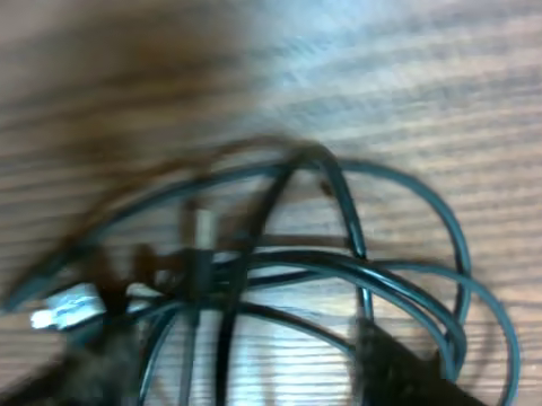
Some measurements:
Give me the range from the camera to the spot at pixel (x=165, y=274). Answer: 5.2 inches.
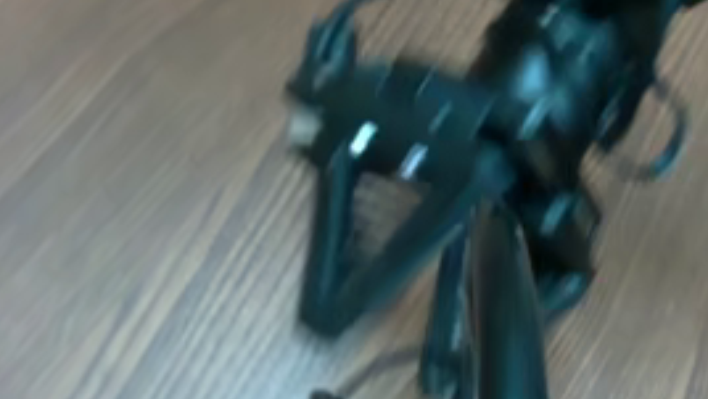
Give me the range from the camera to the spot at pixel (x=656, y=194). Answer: 20.3 inches.
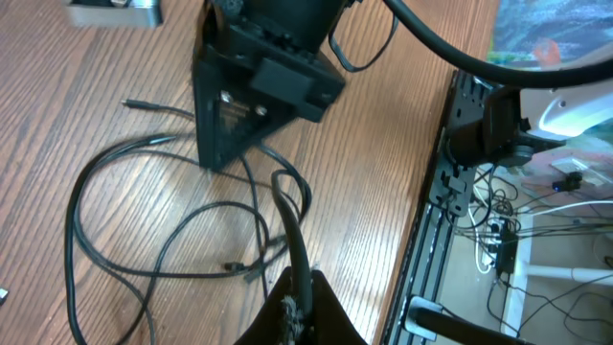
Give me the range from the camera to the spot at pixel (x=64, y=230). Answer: 12.8 inches.
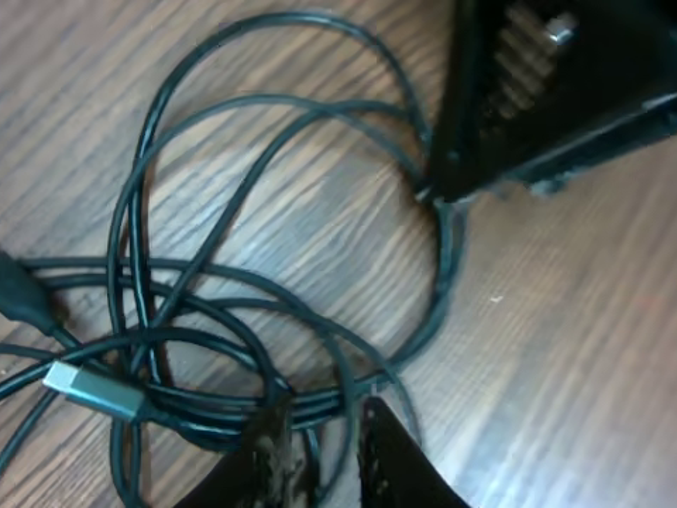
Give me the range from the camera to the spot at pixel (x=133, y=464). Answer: 6.4 inches.
